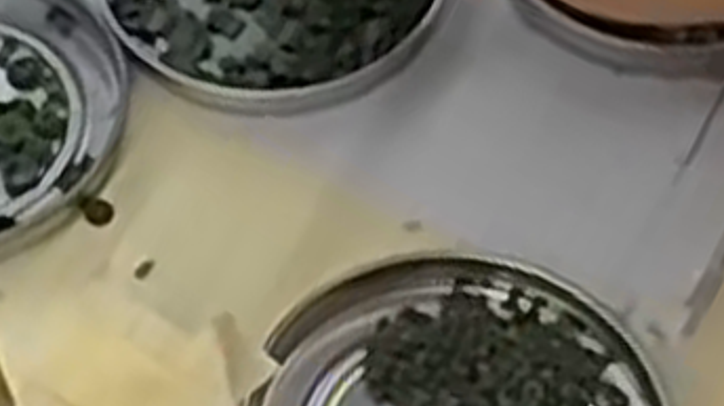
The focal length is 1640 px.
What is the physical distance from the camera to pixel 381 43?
14.37 inches

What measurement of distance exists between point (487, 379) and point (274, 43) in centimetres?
9.7

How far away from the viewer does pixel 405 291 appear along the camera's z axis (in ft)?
1.096

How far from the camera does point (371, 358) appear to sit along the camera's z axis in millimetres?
326

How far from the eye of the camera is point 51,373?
287 millimetres

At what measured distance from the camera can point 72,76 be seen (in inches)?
14.28

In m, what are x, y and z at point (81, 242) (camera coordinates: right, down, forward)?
(-0.059, 0.008, 0.340)

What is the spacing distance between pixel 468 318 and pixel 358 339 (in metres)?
0.022

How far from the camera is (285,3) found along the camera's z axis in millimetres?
377

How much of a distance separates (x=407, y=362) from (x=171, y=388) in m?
0.058

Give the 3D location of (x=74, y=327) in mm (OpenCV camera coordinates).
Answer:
(-52, 22, 292)

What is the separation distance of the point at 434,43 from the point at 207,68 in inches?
2.01

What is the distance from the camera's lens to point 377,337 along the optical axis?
0.330 m

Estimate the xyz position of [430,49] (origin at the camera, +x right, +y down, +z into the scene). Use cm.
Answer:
(1.5, -3.3, 36.1)

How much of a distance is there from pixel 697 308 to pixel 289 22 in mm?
111

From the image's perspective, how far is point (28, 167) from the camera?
1.151 feet

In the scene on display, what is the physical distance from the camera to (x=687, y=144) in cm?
35.7

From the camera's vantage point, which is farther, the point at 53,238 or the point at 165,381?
the point at 53,238
